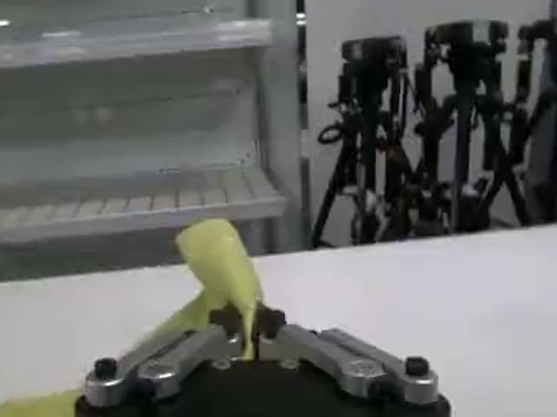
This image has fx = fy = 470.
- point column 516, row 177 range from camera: 1473 mm.
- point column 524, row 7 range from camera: 1651 mm.
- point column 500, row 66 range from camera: 1348 mm.
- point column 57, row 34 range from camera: 1189 mm.
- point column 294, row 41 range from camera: 875 mm.
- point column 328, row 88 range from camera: 1535 mm.
